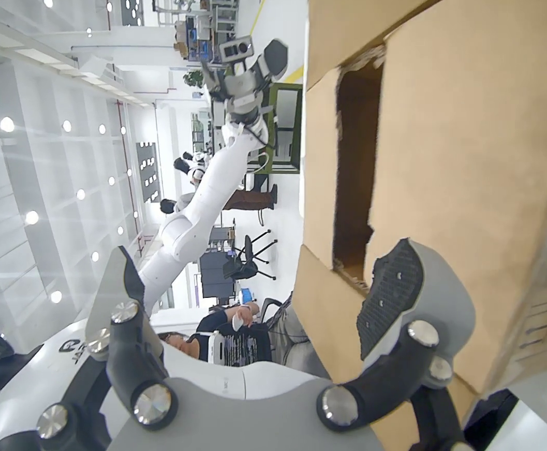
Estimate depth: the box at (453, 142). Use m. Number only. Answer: 0.15
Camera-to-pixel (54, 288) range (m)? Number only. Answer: 4.26
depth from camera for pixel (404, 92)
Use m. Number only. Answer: 0.18
